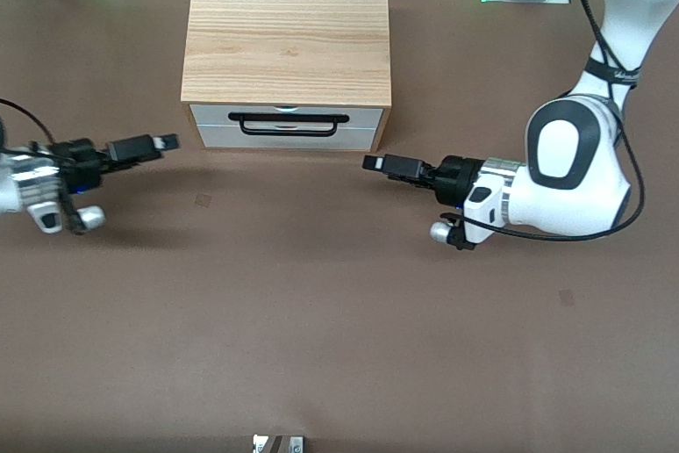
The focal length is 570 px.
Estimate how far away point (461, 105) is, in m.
1.175
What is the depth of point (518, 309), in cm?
103.9
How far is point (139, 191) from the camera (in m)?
1.116
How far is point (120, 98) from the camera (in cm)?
118.6
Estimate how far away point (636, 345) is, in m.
1.018
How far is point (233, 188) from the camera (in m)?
1.120
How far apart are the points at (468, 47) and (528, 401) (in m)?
0.708
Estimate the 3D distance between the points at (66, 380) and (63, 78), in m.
0.603
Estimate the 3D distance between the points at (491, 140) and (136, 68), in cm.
74.7
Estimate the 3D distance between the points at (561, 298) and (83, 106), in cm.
100.3
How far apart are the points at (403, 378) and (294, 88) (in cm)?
53.8
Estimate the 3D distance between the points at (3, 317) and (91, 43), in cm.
58.5
